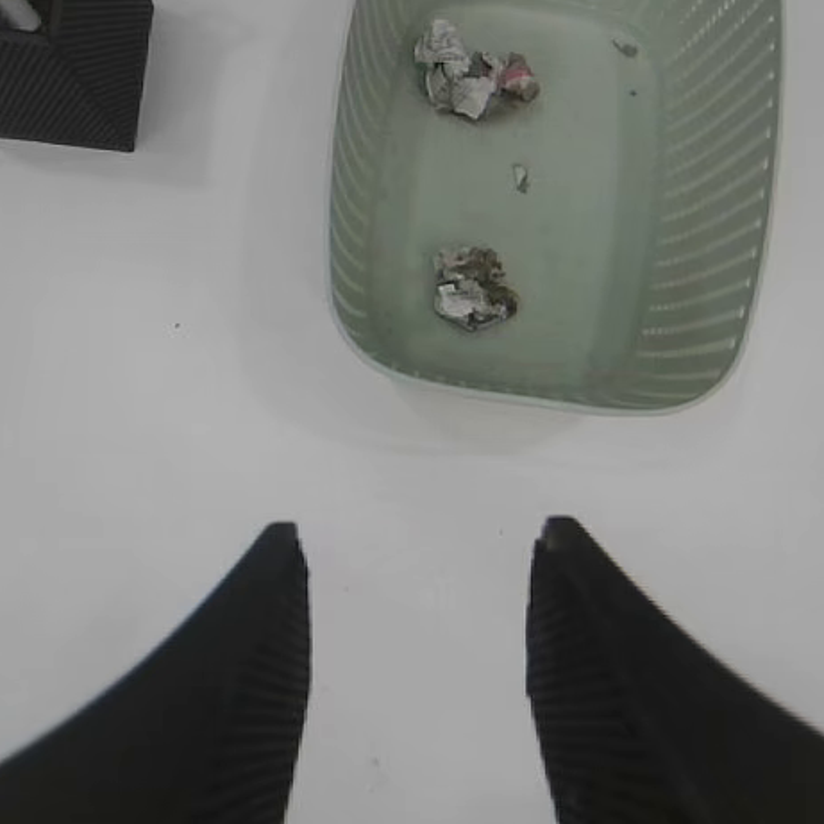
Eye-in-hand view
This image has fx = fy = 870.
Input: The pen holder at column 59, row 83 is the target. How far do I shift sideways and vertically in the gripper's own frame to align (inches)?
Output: left 4.9 inches, up 1.3 inches
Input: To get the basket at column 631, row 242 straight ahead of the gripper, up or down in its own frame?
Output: down
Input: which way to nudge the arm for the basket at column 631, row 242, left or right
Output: right
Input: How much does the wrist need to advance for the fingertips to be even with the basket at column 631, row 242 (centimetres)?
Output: 28.4 centimetres
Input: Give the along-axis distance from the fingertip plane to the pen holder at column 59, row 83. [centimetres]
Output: 24.0 centimetres
